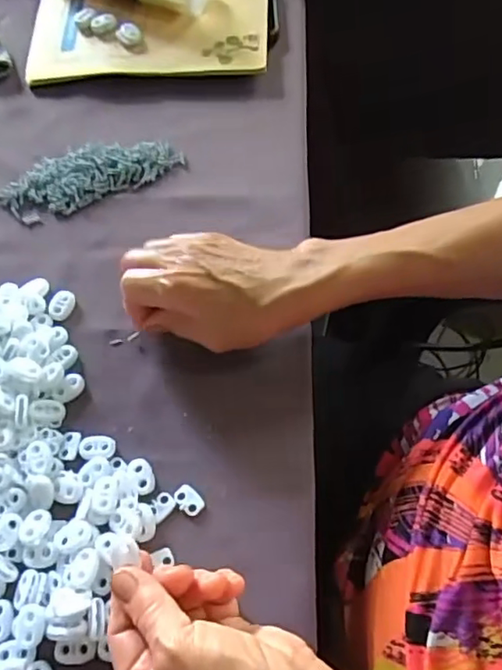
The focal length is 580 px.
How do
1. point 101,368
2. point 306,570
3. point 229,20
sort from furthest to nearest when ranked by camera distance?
point 229,20, point 101,368, point 306,570

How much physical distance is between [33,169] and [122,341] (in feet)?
0.581

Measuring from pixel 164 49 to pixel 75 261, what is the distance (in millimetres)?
216

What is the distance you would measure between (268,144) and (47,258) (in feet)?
0.639

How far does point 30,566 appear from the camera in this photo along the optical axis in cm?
32.9

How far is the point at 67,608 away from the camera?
0.309m

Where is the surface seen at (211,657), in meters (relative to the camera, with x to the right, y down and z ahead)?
(-0.017, 0.140, 0.238)

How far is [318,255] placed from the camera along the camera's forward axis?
1.167ft

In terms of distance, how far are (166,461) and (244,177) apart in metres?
0.233

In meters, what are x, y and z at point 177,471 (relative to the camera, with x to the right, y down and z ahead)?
(-0.045, 0.087, 0.355)

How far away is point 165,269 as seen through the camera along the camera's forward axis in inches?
14.00

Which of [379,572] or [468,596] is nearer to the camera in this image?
[468,596]

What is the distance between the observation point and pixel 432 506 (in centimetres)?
30.4

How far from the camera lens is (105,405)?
382 millimetres

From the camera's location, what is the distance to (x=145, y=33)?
0.537 meters

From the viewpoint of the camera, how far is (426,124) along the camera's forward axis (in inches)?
28.70

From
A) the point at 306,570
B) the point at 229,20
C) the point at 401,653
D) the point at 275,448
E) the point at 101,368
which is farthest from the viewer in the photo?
the point at 229,20

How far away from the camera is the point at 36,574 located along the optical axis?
32.6 cm

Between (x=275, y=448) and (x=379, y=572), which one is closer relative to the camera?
(x=379, y=572)

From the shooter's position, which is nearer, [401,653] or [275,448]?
[401,653]

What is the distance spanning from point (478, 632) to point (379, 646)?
0.070m

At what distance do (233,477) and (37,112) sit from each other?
0.366 meters

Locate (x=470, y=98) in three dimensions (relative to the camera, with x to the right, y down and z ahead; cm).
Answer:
(25.2, -26.4, 68.6)
